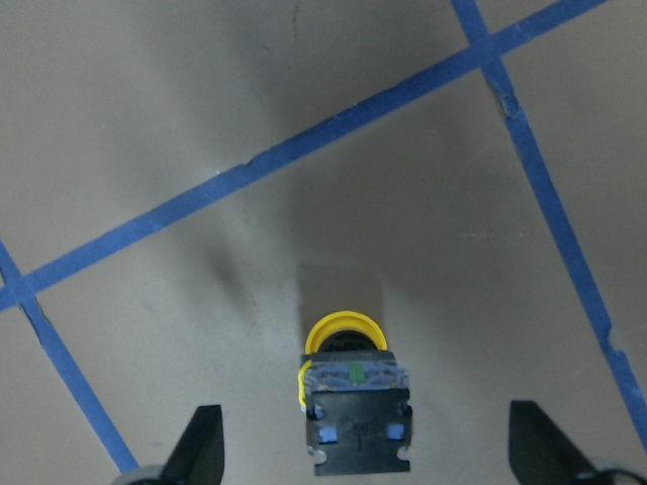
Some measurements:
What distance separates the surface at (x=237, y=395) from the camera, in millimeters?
237 millimeters.
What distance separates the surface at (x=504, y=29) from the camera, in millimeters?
209 millimeters.
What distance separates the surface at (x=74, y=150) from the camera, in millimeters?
216 millimeters.
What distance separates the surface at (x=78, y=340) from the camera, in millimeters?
231 millimeters.
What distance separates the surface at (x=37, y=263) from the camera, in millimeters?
225 millimeters.
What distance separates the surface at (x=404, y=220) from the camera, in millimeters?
223 millimeters.
